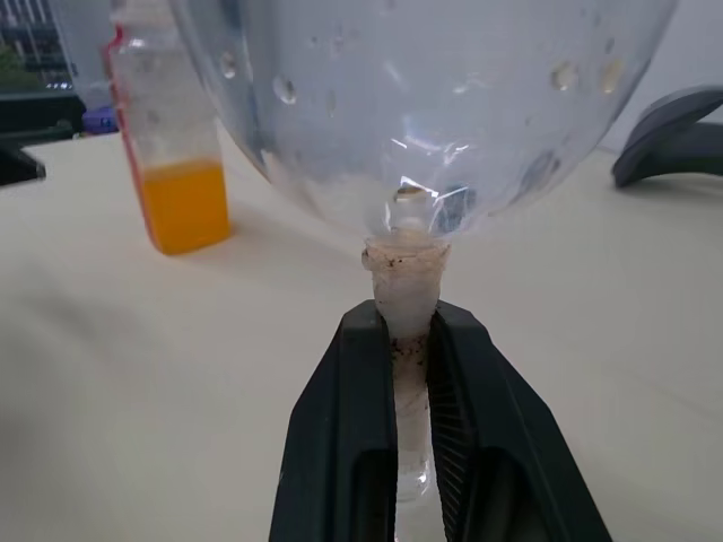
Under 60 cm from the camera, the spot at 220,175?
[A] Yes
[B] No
A
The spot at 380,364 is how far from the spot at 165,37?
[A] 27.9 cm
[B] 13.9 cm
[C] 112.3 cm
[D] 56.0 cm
A
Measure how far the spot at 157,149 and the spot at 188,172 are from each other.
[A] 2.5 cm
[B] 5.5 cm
A
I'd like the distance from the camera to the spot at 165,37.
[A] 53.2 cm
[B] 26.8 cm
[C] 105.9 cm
B
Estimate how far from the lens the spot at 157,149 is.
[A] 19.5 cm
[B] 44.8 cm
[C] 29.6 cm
C
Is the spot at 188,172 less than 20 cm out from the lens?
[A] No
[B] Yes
A
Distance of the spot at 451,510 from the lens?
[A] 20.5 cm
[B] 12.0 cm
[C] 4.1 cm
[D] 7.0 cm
D
